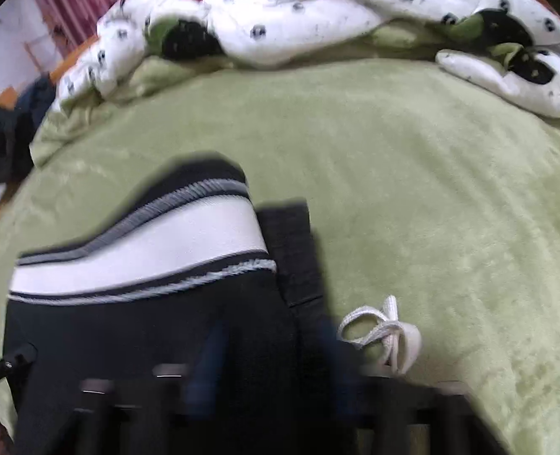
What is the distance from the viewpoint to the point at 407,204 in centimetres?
17.9

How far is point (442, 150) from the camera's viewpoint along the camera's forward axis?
0.206 m

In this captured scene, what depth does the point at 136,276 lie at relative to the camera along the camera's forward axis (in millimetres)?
150

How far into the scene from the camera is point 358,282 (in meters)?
0.153

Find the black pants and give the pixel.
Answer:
(143,340)

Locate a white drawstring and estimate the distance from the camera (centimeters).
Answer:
(386, 331), 12.6 centimeters

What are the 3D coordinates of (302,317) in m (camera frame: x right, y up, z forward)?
(0.011, -0.045, 0.122)

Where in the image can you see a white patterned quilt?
[311, 13]

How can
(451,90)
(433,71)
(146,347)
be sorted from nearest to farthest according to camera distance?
1. (146,347)
2. (451,90)
3. (433,71)

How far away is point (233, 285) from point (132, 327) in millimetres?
76

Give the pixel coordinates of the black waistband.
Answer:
(294,248)

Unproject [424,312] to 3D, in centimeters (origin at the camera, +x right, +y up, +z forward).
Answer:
(8.7, -4.8, 13.1)

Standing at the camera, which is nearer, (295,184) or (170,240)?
(170,240)

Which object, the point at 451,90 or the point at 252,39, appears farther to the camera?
the point at 252,39

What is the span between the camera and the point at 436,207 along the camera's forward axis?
171mm

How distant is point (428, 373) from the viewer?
0.357ft

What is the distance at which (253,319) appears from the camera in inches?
4.70

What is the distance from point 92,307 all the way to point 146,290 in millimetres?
61

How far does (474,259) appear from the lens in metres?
0.140

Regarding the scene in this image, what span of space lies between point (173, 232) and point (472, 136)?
11.86 inches

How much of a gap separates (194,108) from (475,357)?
44.1 cm
